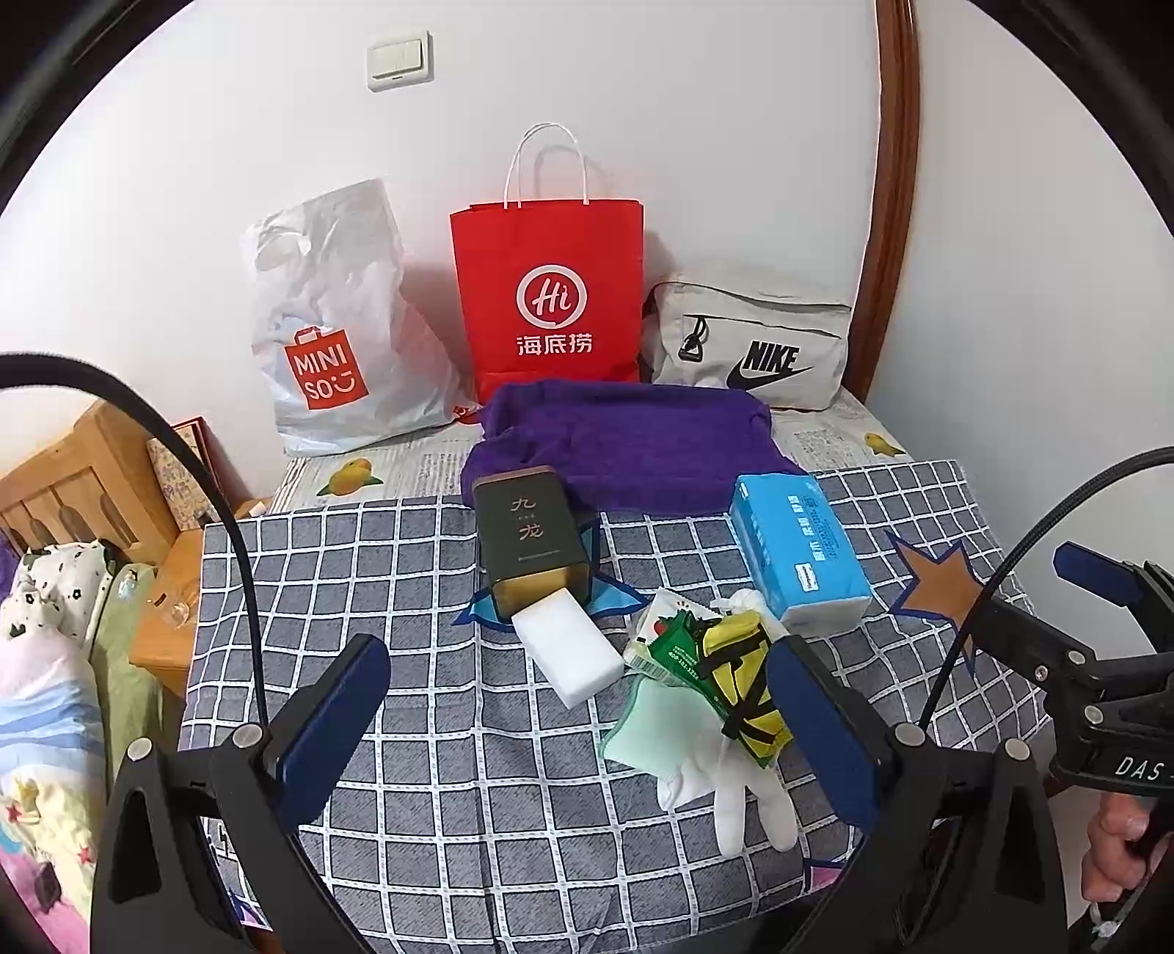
1. Do you know how wide the white sponge block is?
Somewhere near 51 millimeters.
2. Is the grey checked bedspread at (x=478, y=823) nearer the camera than the purple towel at (x=646, y=448), or is it the reverse?
The grey checked bedspread is nearer the lens.
